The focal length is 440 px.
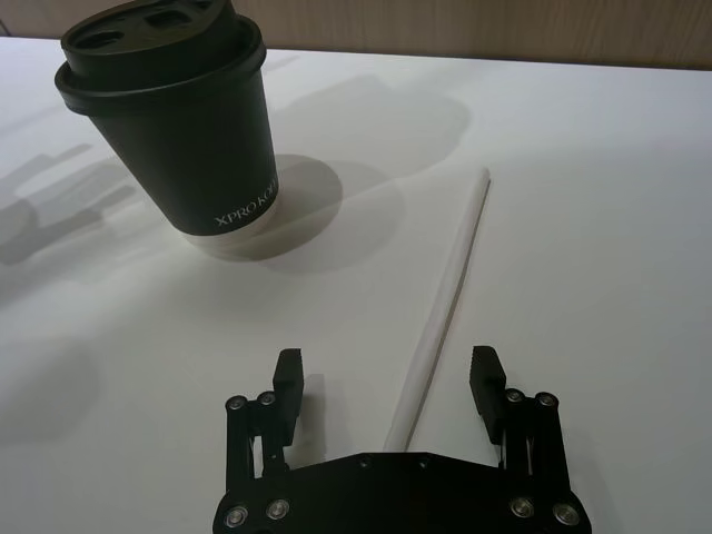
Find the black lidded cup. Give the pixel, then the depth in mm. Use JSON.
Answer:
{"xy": [179, 121], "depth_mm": 175}

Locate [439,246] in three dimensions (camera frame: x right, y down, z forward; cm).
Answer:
(4.3, -1.1, 22.8)

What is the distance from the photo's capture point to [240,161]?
207 millimetres

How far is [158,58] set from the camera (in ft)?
0.529

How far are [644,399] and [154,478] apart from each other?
189mm

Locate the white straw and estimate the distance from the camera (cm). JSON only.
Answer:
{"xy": [448, 290], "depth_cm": 20.9}

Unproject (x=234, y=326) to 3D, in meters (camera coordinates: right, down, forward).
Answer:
(-0.059, 0.028, 0.207)

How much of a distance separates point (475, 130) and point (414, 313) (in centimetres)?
15.6

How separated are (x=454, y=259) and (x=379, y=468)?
0.431 feet

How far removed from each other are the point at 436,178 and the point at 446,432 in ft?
0.504

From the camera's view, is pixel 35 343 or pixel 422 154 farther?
pixel 422 154

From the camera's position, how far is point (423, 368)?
0.602 feet

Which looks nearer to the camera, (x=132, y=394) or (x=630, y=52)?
(x=132, y=394)

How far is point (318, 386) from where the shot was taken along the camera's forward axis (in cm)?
18.2

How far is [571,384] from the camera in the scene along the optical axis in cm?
17.3

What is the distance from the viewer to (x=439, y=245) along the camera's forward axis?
0.751 ft

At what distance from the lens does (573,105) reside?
0.993ft

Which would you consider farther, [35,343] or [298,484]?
[35,343]

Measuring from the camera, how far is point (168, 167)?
0.193 meters
